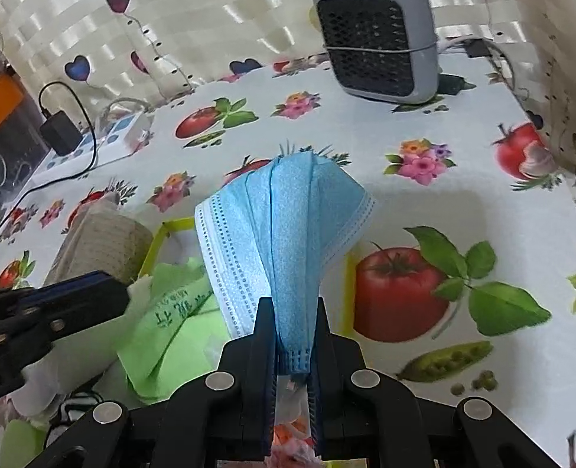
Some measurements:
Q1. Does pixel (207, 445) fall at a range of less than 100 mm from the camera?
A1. yes

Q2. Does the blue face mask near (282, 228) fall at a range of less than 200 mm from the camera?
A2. yes

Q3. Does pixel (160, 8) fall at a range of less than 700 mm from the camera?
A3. yes

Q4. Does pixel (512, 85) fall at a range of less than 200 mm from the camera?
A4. no

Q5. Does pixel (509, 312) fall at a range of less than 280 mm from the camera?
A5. yes

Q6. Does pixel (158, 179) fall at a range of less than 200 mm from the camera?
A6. no

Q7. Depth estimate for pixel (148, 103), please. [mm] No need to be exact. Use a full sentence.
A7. Seen from the camera, pixel (148, 103) lies at a depth of 561 mm.

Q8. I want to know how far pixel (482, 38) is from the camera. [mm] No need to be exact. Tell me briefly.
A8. Pixel (482, 38) lies at roughly 377 mm from the camera.

